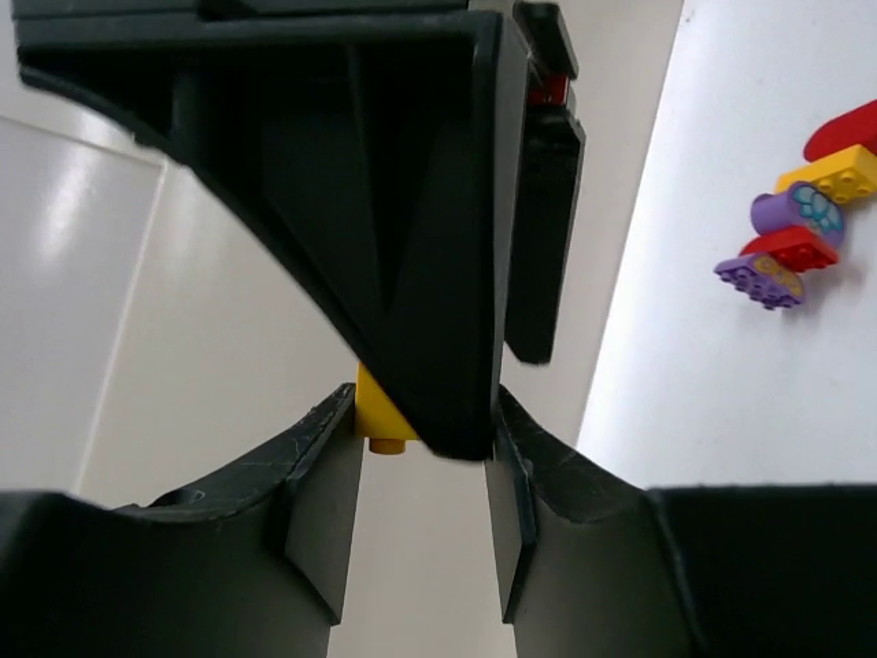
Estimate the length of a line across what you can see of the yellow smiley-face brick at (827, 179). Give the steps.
Physical size ≈ 3.4 cm
Endpoints: (821, 159), (835, 202)
Size in pixels = sqrt((835 - 821)^2 + (202 - 159)^2) = 45 px
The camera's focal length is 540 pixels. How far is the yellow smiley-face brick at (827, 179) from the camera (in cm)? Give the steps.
Distance from the camera = focal length * physical size / size in pixels = 540 * 3.4 / 45 = 40.8 cm
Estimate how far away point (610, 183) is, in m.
0.68
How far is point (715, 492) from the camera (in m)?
0.03
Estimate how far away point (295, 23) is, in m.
0.09
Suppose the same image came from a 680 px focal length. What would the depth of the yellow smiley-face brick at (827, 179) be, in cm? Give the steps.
Distance from the camera = focal length * physical size / size in pixels = 680 * 3.4 / 45 = 51.4 cm
